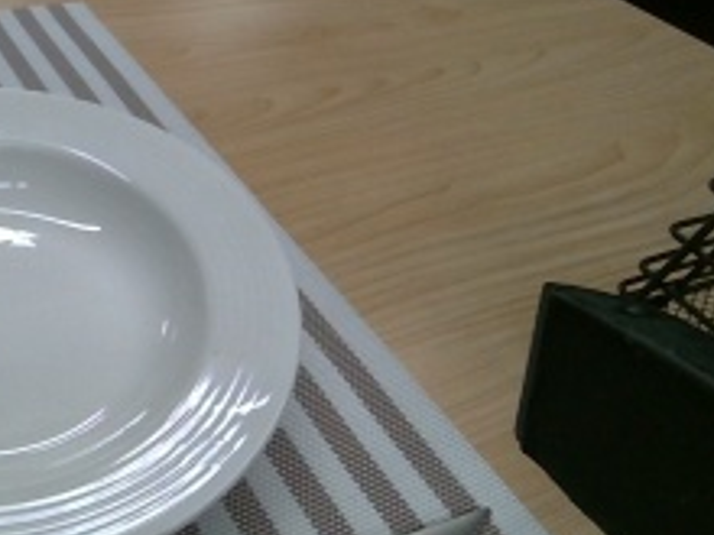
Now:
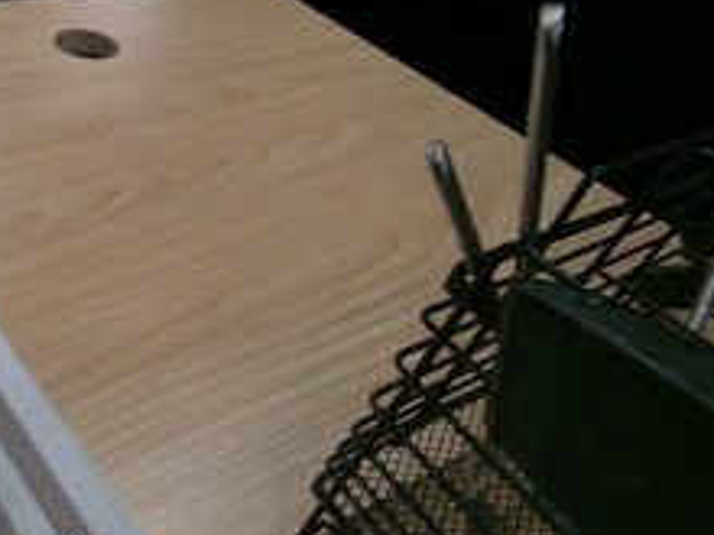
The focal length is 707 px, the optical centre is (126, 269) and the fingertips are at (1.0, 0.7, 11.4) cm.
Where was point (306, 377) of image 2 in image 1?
[542, 258]
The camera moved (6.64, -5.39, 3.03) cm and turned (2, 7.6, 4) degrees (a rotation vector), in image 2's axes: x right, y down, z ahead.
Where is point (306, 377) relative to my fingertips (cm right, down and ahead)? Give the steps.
In image 1: (542, 258)
Lens distortion: small
Corrected for the turn = (542, 258) rotated by (-2, -7.6, -4) degrees = (423, 259)
Parallax in y = 259 - 377 = -118 px
Pixels from centre = 259 - 269 = -10 px
Depth = (focal length * move down - pixels from centre * move ahead) / parallax = (707 * (-5.39) - (-10) * 3.03) / (-118) = (-3810.73 - (-30.3)) / (-118) = -3780.43 / (-118) = 32.0 cm
Right of the camera = (x - centre x) * depth / focal length = (306 - 126) * 32.0 / 707 = 8.1 cm
Down from the camera = (y - centre y) * depth / focal length = (377 - 269) * 32.0 / 707 = 4.9 cm
From the fingertips = (right, down, depth) - fingertips = (8.1, 4.9, 32.0) - (1.0, 0.7, 11.4) = (7.1, 4.2, 20.6) cm
Would the fingertips close on that exact spot? no
